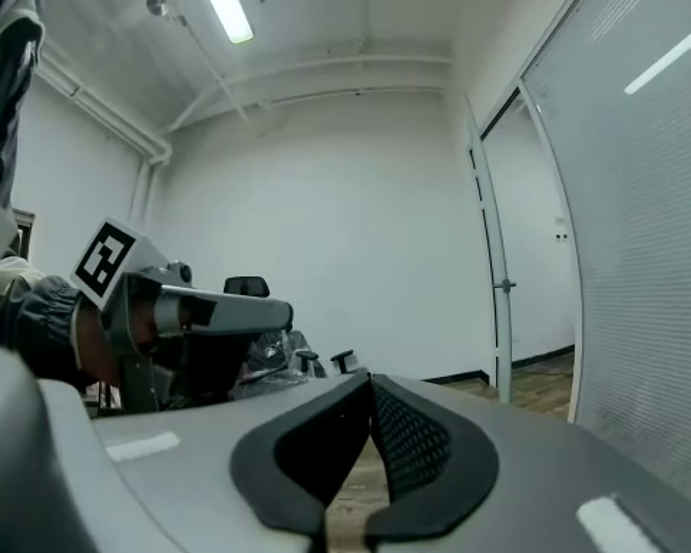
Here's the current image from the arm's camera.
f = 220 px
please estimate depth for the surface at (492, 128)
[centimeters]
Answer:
123 cm.
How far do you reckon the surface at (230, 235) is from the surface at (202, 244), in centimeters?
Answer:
37 cm.
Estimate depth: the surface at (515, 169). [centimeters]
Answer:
111 cm.
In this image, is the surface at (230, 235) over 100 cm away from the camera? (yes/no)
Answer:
Yes.
